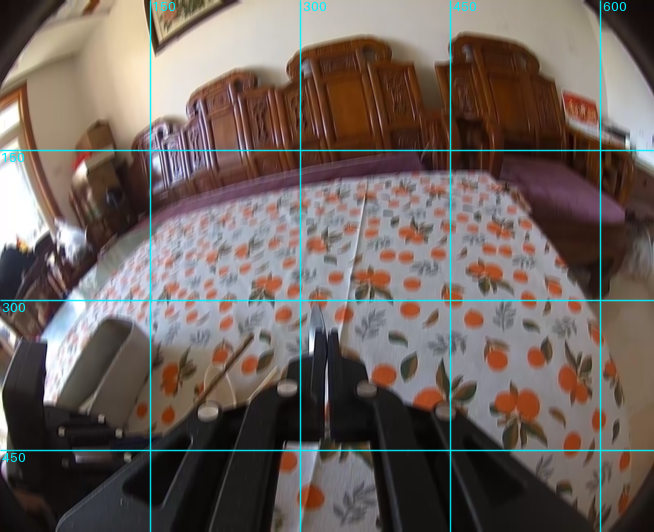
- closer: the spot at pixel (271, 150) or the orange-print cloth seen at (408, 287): the orange-print cloth seen at (408, 287)
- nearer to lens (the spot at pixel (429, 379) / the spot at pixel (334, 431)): the spot at pixel (334, 431)
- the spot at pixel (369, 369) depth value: 21 centimetres
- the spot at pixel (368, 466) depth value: 14 centimetres
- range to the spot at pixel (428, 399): 17 centimetres
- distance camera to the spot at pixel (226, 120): 116 centimetres
